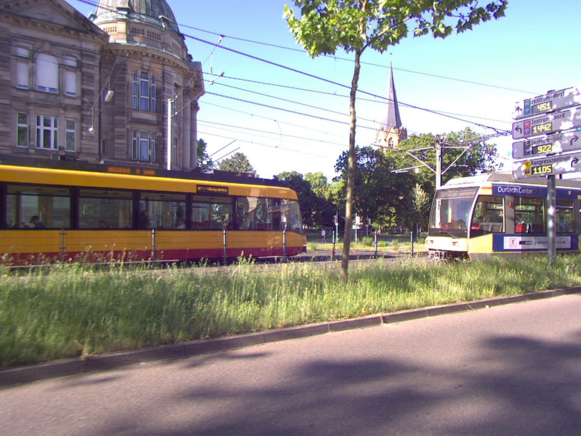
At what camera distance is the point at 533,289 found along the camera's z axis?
8.01m

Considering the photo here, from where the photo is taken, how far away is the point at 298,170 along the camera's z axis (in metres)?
61.1

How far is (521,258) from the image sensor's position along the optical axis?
10.3m

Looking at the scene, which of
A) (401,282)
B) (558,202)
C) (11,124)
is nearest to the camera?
(401,282)

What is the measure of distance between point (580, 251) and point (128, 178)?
549 inches

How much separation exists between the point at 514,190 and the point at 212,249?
11.0 metres

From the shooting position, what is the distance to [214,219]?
1404 centimetres

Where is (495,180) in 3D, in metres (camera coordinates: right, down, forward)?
(7.14, -1.25, 13.30)

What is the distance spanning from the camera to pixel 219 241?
1373 centimetres

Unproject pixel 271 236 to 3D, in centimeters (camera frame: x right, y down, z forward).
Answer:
(-79, 72, 1498)

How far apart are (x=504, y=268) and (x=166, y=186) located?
405 inches

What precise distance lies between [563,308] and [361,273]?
139 inches

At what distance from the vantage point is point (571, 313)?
6.32m

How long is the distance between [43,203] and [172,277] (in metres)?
6.87

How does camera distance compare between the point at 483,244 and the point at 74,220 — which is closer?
the point at 74,220

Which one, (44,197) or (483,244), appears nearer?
(44,197)

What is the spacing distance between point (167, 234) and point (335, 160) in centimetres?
4530

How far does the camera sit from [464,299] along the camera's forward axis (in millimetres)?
6791

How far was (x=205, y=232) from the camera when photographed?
13409 mm

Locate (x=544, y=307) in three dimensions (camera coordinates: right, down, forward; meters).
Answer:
(4.45, 1.50, 6.70)

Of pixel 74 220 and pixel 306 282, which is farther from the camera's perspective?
pixel 74 220

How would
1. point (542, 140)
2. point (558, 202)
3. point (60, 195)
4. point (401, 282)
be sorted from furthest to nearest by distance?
point (558, 202)
point (60, 195)
point (542, 140)
point (401, 282)

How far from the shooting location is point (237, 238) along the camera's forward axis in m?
14.1
